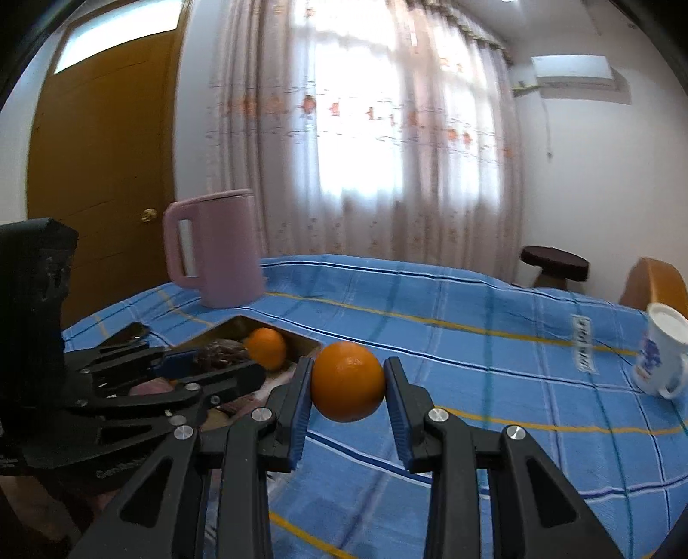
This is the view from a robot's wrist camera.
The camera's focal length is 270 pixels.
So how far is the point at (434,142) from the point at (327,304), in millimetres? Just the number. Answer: 1381
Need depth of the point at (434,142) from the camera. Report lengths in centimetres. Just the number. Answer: 130.5
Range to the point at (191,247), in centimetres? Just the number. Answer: 43.4
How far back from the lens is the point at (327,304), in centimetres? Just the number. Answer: 44.1
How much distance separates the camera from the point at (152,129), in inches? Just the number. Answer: 28.1
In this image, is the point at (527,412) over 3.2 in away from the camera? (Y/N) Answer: Y.
